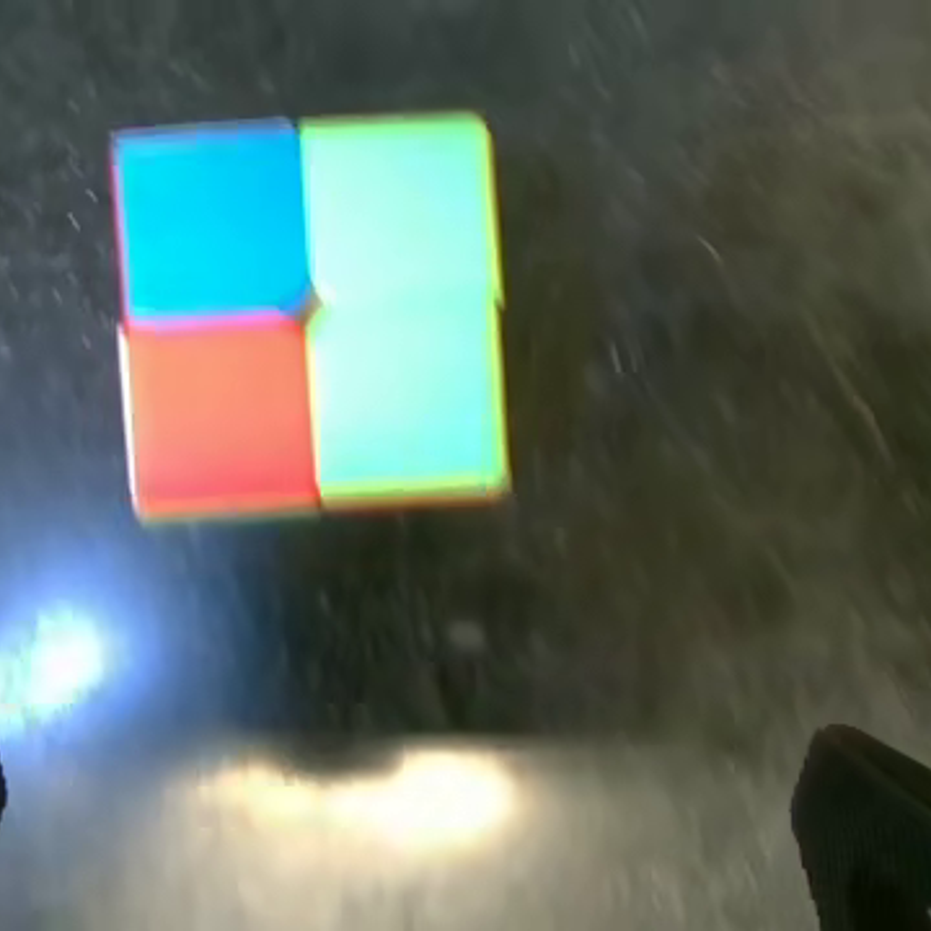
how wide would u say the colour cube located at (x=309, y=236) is About 4.9 centimetres.
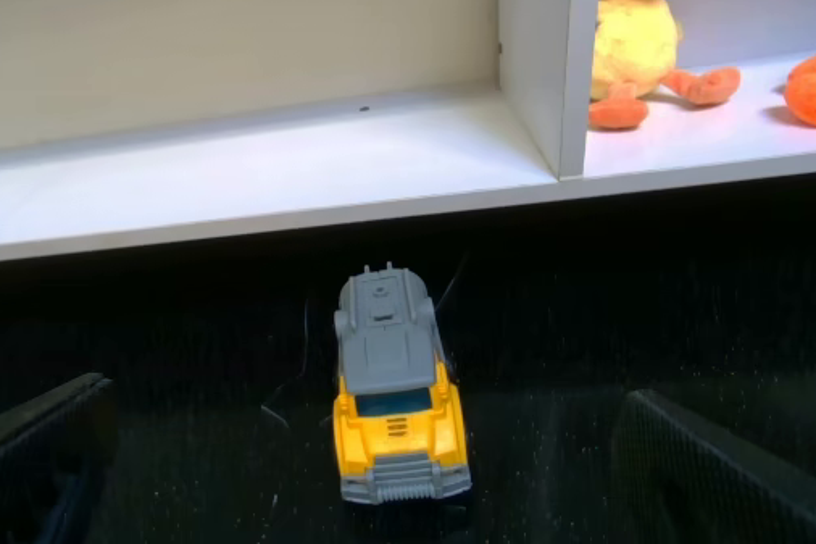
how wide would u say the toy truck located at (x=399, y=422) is About 4.7 centimetres.
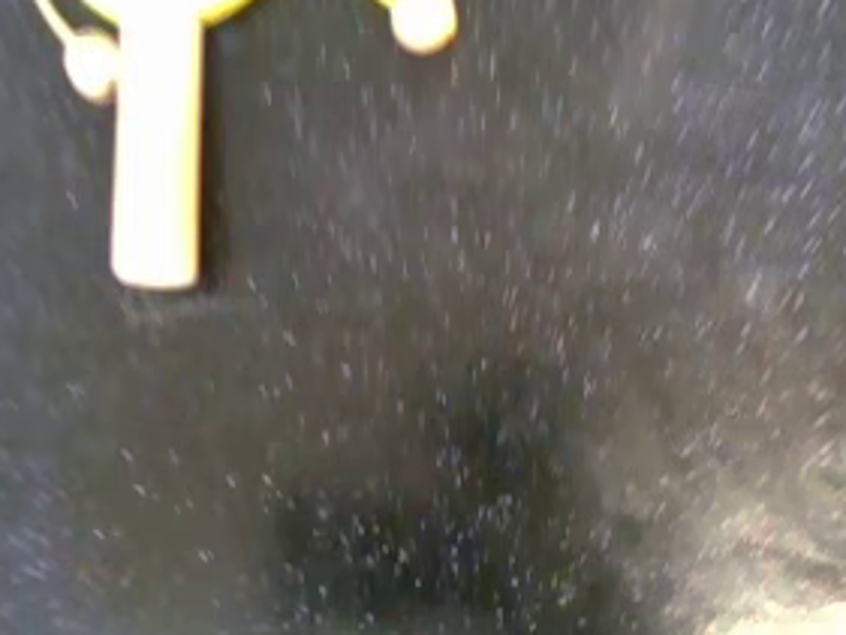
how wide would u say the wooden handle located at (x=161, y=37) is About 1.5 centimetres.
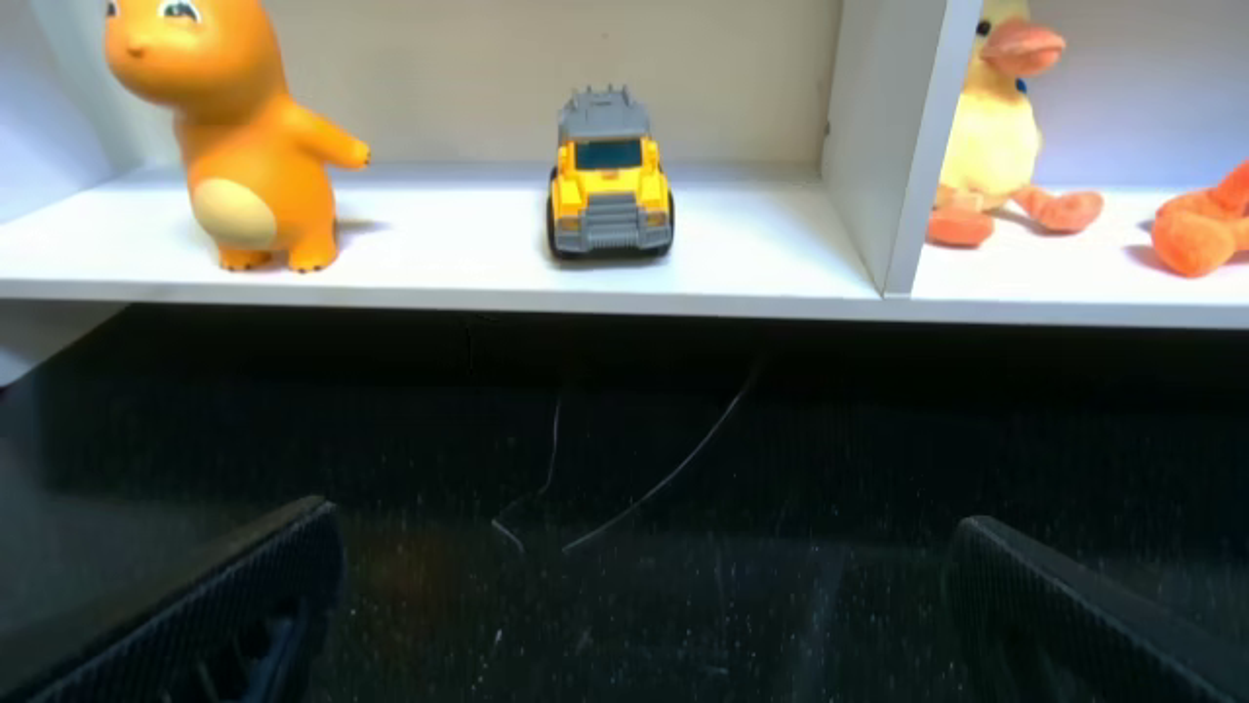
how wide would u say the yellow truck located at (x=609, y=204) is About 5.5 centimetres.
